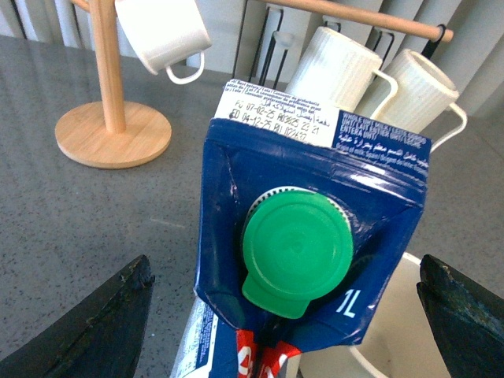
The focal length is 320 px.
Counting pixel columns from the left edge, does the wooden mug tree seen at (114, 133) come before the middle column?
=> Yes.
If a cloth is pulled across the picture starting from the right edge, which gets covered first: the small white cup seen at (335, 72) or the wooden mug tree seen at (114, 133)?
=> The small white cup.
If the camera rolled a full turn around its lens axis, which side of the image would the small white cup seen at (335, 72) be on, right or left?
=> Right.
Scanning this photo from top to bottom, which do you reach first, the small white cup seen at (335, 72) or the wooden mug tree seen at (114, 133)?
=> The small white cup.
